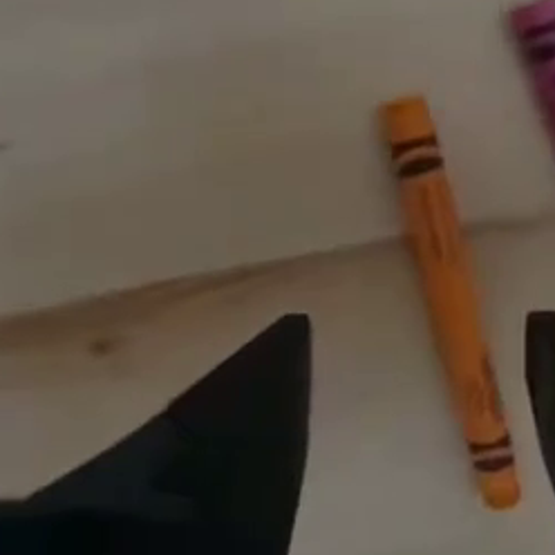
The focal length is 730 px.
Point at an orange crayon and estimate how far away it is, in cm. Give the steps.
Pixel: (428, 200)
Edges: (399, 102), (509, 505)
Size in pixels = sqrt((509 - 399)**2 + (505 - 102)**2) = 418 px
Real size ~ 8.3 cm
Distance = focal length * real size / size in pixels = 730 * 8.3 / 418 = 14.5 cm
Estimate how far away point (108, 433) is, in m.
0.136
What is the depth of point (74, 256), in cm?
13.0
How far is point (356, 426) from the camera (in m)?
0.144
